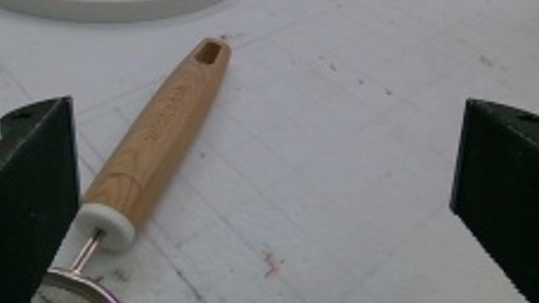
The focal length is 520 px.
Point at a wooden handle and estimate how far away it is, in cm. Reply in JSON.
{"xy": [131, 181], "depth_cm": 16.8}
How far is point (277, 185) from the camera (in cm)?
19.9
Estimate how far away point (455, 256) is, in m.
0.181
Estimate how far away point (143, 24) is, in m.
0.279
